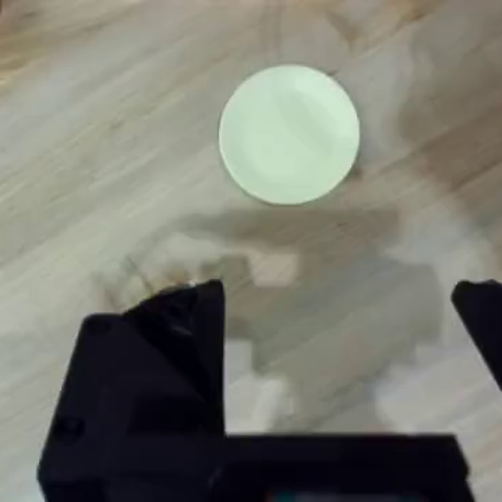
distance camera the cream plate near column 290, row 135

42.0 cm

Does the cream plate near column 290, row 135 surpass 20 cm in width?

no

